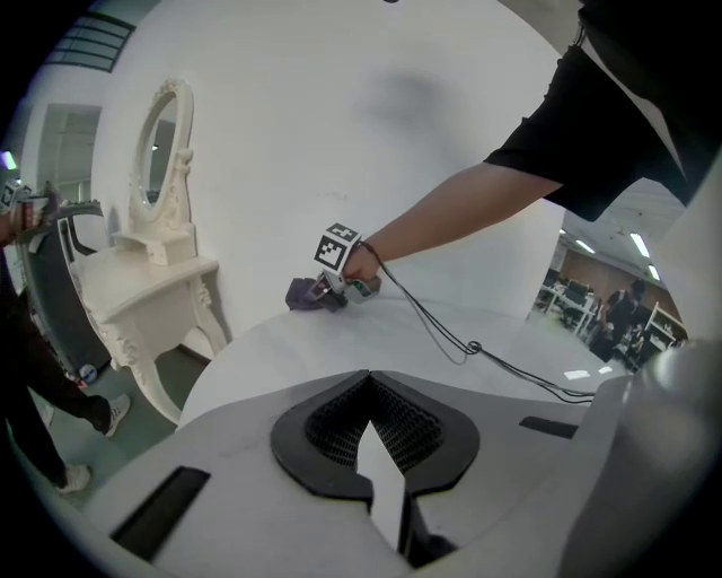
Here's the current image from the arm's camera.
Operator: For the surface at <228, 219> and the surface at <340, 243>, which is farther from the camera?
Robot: The surface at <228, 219>.
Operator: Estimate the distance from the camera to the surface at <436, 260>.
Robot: About 0.488 meters.
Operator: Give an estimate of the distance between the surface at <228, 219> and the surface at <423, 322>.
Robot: About 0.714 meters.
